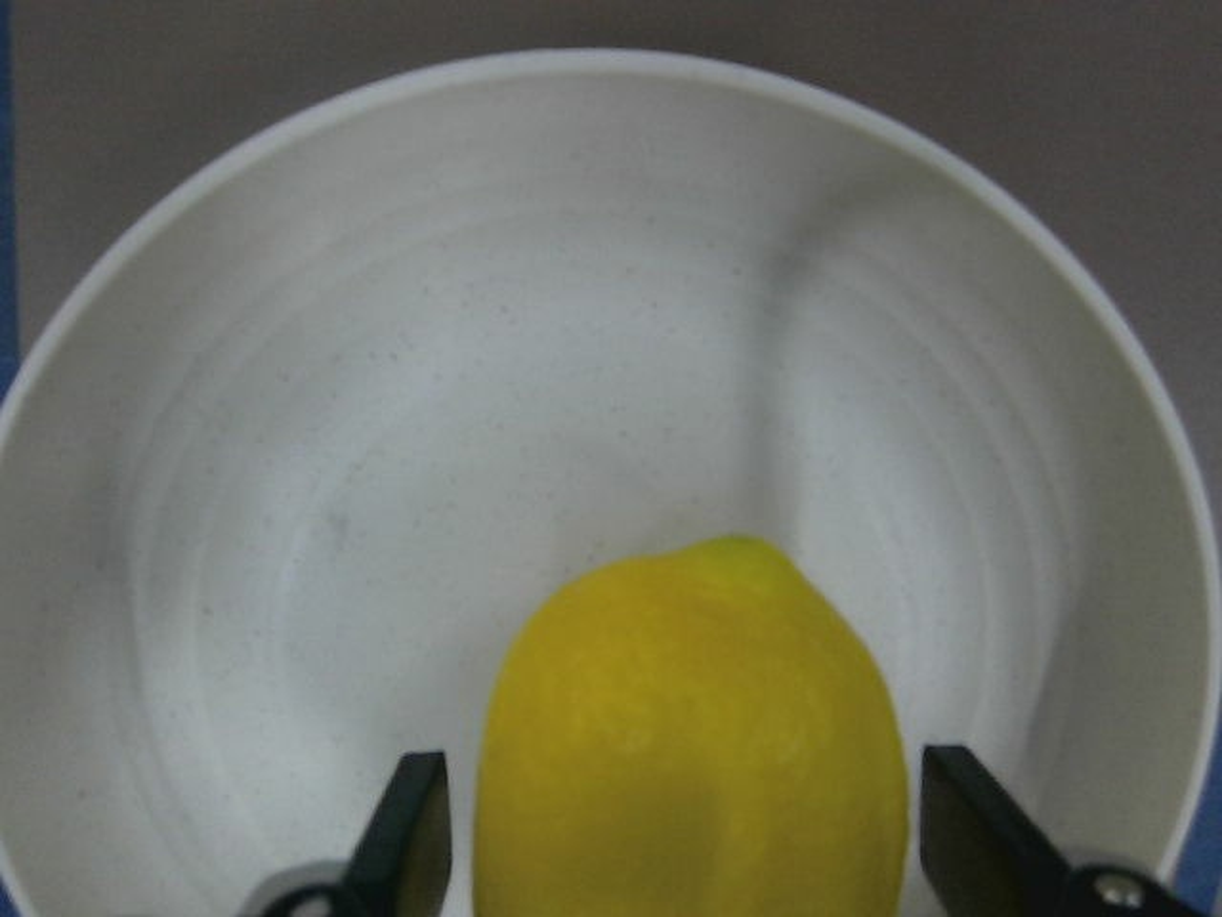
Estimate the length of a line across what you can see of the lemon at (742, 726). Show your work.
Real size ≈ 6.2 cm
Edges: (485, 726), (896, 726)
Size in the image = 896 - 485 = 411 px
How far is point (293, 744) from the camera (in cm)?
16.3
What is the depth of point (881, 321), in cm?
14.5
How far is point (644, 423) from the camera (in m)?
0.153
